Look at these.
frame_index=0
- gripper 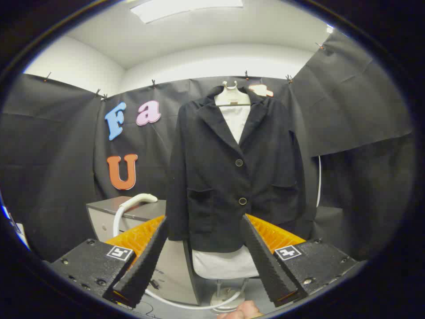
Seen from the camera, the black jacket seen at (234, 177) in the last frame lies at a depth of 41.3 centimeters.
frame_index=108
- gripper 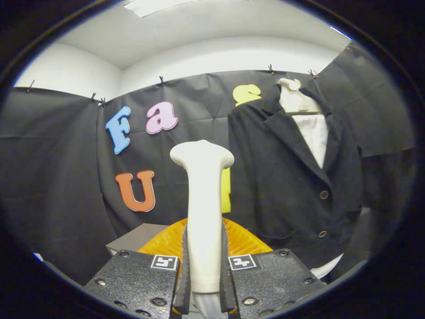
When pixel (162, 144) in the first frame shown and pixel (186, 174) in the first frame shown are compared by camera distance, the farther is pixel (162, 144) in the first frame shown.
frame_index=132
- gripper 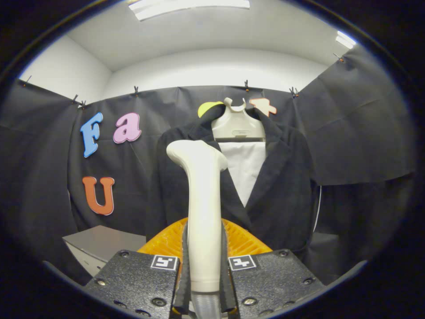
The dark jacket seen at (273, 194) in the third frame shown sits 27.4 centimeters from the camera.
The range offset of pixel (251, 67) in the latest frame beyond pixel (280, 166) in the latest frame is 69.8 centimeters.
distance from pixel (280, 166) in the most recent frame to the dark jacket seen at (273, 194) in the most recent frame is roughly 6.9 centimeters
